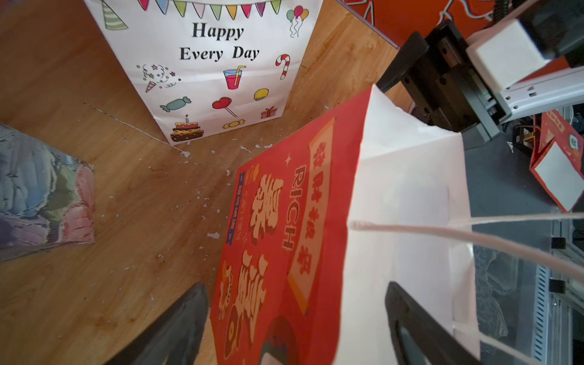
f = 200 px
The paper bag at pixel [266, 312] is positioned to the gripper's left.
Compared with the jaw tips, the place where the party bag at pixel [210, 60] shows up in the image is higher.
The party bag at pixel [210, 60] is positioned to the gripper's left.
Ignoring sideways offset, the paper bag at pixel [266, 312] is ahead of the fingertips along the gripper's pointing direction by 0.7 inches.
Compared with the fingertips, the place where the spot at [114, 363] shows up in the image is lower.
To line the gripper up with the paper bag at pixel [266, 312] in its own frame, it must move 1.8 inches down.
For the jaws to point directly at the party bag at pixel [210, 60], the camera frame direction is up.
